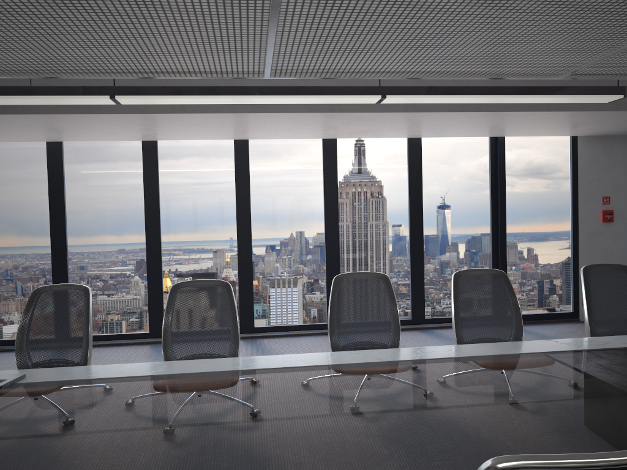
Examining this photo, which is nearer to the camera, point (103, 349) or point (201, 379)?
point (201, 379)

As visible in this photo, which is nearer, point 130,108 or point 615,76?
point 615,76

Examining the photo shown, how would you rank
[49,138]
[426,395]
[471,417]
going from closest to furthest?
[471,417], [426,395], [49,138]

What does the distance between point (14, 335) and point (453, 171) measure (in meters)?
6.03

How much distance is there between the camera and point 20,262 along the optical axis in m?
6.74

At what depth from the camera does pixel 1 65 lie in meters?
2.56

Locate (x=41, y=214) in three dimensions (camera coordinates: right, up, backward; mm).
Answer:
(-3377, 255, -6753)

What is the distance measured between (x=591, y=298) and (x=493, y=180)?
387 centimetres

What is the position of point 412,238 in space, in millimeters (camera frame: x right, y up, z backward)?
(1329, -45, -7298)

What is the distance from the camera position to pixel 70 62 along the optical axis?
8.33 ft

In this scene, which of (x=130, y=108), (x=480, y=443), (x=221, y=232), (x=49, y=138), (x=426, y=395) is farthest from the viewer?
(x=221, y=232)

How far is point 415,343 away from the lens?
6537 mm

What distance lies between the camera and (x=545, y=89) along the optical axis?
14.1ft

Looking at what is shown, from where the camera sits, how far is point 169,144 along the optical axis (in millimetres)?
6902

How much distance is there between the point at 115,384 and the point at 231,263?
4323mm

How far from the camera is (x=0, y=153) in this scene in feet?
21.9

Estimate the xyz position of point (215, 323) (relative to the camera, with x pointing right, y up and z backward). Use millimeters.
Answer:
(-624, -562, -3448)

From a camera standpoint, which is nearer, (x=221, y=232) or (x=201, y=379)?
(x=201, y=379)

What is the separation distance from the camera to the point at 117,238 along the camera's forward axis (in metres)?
6.87

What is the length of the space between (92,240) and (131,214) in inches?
23.2

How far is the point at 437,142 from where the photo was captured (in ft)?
24.0

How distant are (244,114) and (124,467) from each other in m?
3.82

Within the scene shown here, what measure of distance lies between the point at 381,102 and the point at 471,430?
9.49 ft
